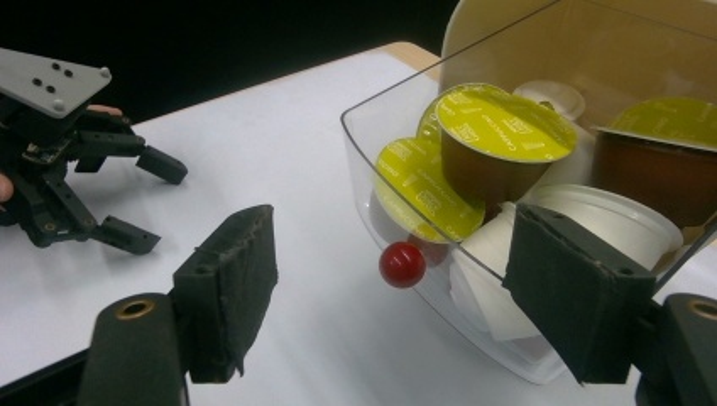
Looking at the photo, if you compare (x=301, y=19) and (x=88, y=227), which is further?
(x=301, y=19)

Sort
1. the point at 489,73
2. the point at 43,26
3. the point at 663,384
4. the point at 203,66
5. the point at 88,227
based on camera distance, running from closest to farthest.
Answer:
the point at 663,384, the point at 489,73, the point at 88,227, the point at 43,26, the point at 203,66

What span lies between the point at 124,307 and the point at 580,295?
0.278 ft

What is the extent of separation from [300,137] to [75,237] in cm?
21.9

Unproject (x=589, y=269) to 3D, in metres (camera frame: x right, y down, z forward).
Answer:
(0.044, 0.013, 0.070)

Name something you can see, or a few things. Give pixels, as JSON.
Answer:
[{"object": "clear drawer", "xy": [372, 153]}]

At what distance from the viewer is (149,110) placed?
1.536ft

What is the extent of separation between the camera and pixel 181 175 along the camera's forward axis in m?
0.339

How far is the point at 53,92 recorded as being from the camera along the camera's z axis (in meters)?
0.228

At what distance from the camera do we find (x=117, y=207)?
32.6 cm

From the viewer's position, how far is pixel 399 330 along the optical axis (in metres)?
0.252

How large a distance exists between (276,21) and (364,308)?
0.418m

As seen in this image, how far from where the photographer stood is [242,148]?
15.17 inches

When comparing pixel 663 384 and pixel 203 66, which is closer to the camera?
pixel 663 384

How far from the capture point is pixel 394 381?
22.9cm

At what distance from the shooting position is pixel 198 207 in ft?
1.076

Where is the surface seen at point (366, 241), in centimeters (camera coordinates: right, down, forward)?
(0.7, 3.2, 30.4)

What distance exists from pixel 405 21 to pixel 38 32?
1.616 feet
